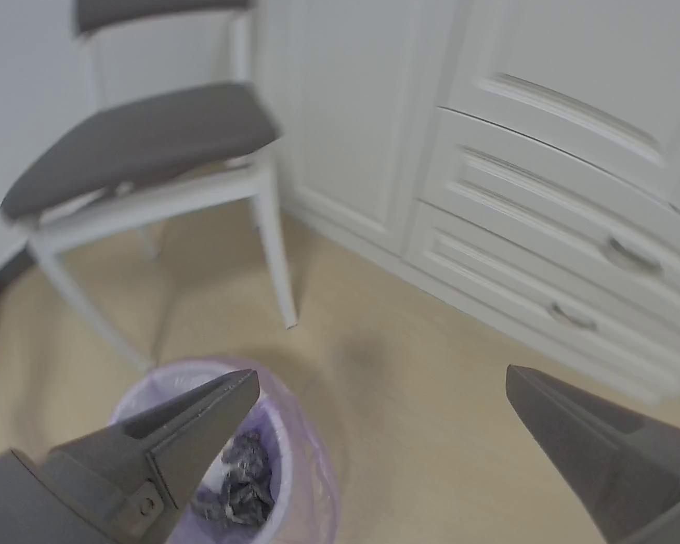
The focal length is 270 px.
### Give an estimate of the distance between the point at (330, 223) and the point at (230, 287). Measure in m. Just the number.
0.320

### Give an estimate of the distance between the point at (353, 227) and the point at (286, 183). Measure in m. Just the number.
0.255

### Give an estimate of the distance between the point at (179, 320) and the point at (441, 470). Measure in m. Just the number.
0.643

